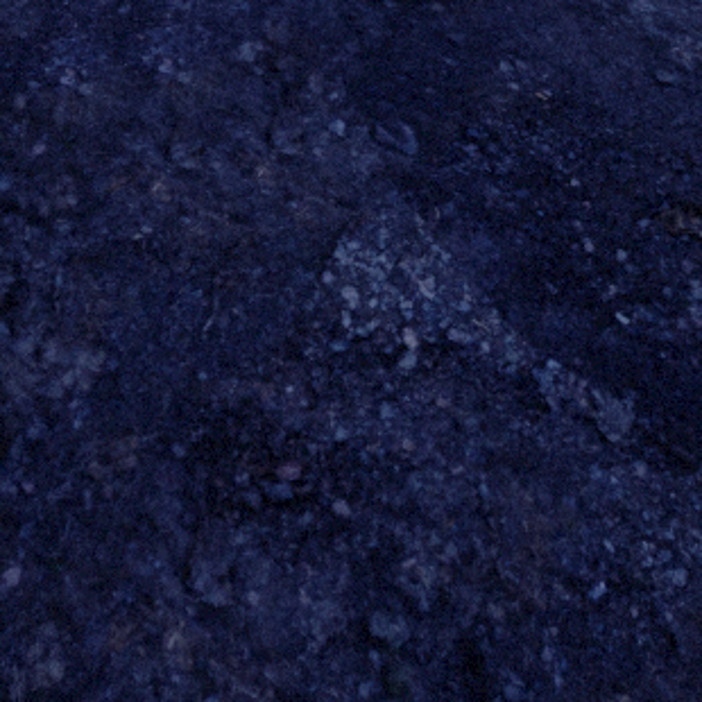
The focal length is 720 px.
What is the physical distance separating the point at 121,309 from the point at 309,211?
0.66 m

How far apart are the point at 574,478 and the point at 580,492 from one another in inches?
1.4

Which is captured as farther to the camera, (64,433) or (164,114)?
(164,114)

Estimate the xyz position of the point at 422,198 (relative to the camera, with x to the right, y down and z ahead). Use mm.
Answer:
(226, -508, 2356)

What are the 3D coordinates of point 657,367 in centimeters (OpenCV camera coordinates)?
(88, 2, 228)

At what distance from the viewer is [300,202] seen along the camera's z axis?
7.49 ft

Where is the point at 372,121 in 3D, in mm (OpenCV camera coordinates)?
(72, -801, 2434)

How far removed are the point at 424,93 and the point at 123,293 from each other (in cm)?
127

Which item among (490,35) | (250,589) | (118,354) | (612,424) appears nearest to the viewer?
(250,589)

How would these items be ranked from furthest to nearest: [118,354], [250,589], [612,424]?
[612,424] → [118,354] → [250,589]

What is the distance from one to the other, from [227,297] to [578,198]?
1.21m

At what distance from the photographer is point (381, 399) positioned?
6.92 ft

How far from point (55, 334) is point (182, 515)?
0.62 m

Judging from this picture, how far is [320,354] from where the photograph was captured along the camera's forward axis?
6.97 feet

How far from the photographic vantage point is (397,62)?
8.34 feet

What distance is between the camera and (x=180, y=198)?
222 cm

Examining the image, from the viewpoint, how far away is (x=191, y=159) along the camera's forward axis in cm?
227

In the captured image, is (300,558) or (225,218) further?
(225,218)

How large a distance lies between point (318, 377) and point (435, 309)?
42 centimetres

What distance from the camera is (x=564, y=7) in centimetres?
276

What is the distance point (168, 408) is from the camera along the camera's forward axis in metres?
2.01

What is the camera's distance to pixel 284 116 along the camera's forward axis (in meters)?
2.39

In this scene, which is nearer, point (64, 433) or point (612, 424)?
point (64, 433)
